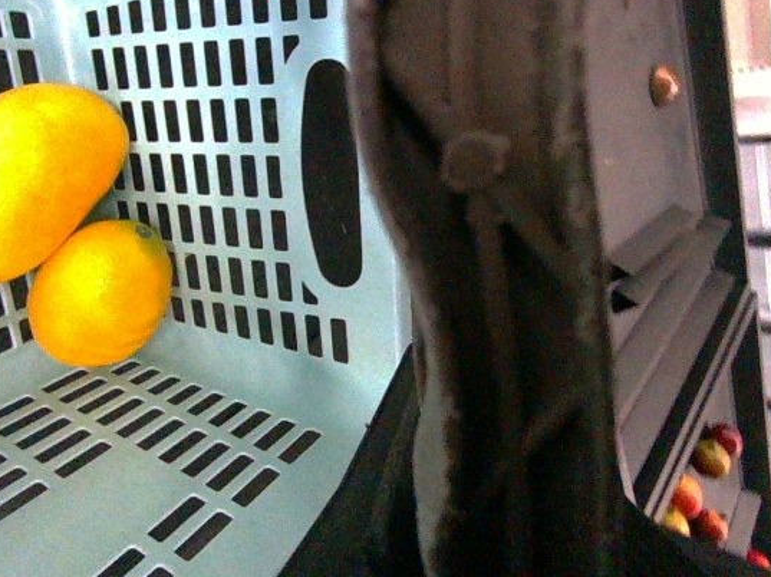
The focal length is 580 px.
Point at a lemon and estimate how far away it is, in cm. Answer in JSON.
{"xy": [98, 292], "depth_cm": 28.2}
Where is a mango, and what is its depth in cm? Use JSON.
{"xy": [15, 183], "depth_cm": 24.7}
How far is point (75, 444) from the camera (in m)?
0.273
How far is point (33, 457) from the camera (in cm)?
26.4
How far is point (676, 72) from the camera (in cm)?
97.6
